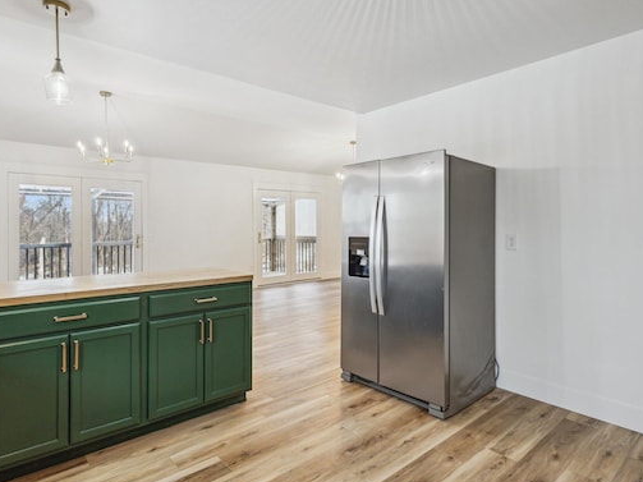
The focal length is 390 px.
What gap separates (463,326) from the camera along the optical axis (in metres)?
2.86

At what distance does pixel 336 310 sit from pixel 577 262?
3603 mm

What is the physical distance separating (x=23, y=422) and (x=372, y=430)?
195 centimetres

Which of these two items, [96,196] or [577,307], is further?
[96,196]

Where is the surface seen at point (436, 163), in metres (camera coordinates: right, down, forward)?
(0.76, -0.53, 2.67)

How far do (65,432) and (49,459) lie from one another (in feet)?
0.58

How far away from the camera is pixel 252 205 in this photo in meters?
7.56

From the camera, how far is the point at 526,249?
3.10 m

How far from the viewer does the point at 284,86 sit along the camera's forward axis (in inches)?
134

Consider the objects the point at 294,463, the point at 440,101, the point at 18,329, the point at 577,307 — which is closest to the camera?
the point at 18,329

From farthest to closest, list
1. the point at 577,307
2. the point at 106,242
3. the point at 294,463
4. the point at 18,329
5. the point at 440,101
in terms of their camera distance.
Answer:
the point at 106,242
the point at 440,101
the point at 577,307
the point at 294,463
the point at 18,329

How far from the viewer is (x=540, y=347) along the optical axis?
10.0 ft

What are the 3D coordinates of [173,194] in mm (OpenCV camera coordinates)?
(-2534, -785, 6387)

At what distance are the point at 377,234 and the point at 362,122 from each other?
174cm

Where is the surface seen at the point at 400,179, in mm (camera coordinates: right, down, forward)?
(566, -450, 2868)

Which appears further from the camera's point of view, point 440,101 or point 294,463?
point 440,101

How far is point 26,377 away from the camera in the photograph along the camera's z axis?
1849 mm

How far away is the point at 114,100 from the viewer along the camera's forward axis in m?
4.15

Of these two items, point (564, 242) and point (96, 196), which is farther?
point (96, 196)

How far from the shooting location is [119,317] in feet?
7.08

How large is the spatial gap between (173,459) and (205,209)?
521 cm

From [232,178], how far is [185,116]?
2361 mm

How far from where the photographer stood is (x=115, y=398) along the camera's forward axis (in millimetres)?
2159
